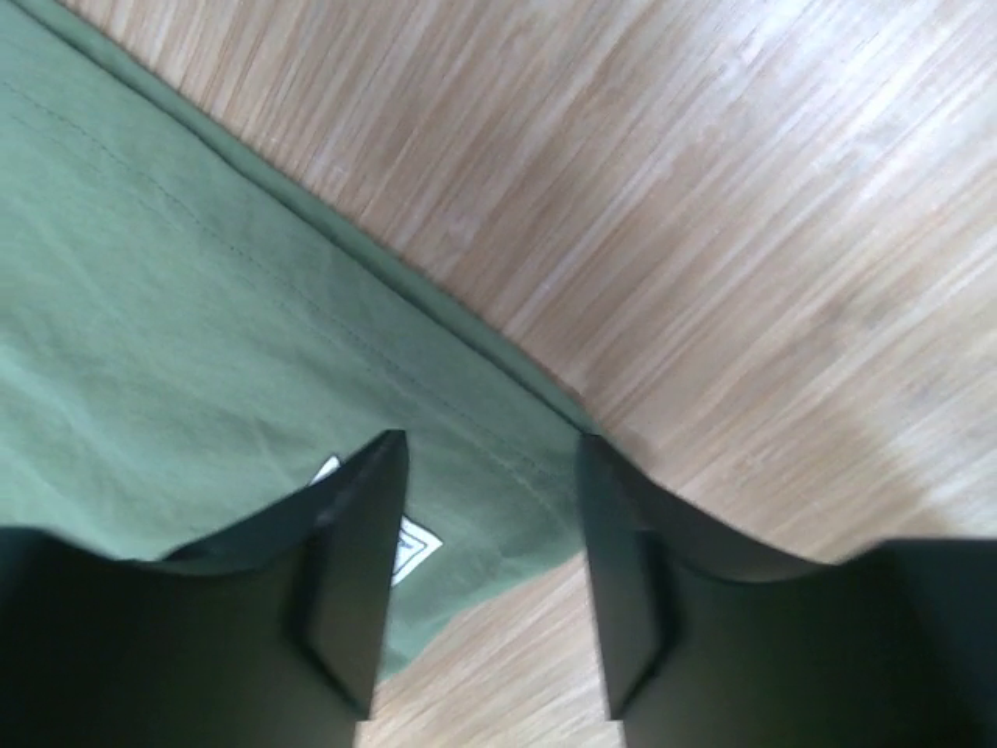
Q1. What is the projected distance from the fingertips to the green cloth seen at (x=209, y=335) along the approach direction, in meters? Tell me briefly.
A1. About 0.026 m along the axis.

Q2. Gripper pointing at the green cloth with under 0.044 m of offset from its axis?
A2. No

